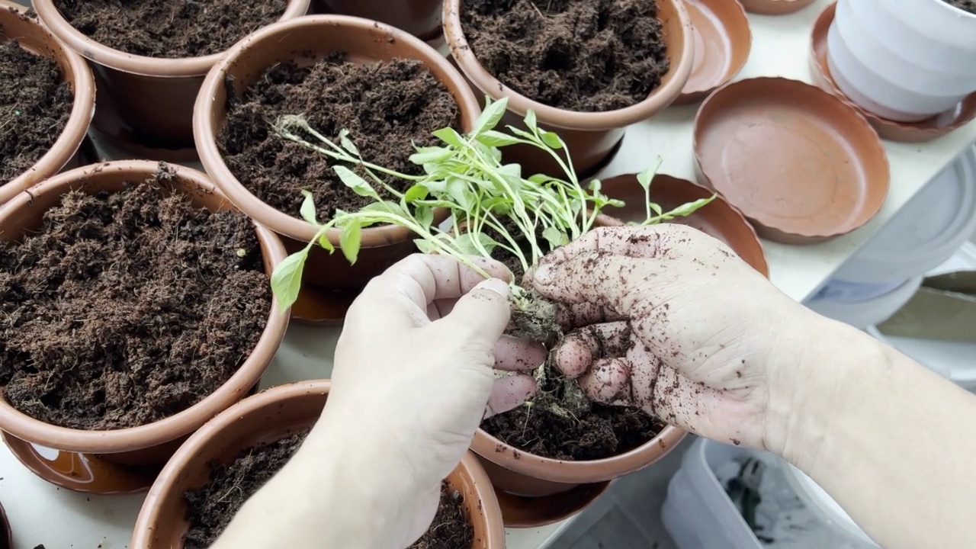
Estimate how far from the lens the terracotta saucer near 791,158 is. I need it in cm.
56.5
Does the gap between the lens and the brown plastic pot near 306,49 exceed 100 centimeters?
no
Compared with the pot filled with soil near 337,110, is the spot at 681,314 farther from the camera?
no
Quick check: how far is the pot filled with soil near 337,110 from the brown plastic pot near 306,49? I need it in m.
0.053
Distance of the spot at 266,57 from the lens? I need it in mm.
486
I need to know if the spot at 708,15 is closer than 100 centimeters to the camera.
yes
